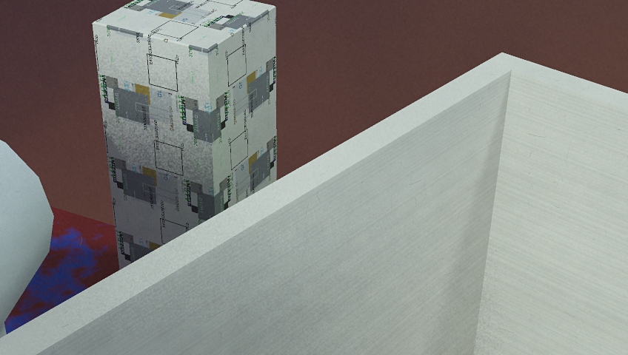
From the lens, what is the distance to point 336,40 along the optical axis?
284.1cm

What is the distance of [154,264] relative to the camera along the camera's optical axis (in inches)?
11.51

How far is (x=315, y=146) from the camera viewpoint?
90.94 inches

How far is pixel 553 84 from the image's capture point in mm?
402

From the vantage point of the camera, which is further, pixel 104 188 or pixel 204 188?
pixel 104 188

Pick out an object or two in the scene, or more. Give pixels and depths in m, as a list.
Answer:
- box (184, 113): 0.513 m

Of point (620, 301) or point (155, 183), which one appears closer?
point (620, 301)

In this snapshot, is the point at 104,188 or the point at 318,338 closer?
the point at 318,338

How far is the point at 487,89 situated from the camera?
0.40m

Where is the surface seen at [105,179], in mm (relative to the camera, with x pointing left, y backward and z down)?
(463, -2168, 4)

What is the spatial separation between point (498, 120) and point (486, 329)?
0.386ft

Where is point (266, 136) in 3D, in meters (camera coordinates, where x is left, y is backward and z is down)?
(0.028, -0.569, -0.024)

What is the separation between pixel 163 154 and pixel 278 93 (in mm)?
2017

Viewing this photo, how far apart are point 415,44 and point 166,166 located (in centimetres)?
235.1

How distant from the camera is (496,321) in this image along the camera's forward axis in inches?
18.76

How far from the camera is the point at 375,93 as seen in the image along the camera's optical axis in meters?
2.55

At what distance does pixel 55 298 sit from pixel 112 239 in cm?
7.1

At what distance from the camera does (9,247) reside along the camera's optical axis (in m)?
0.42
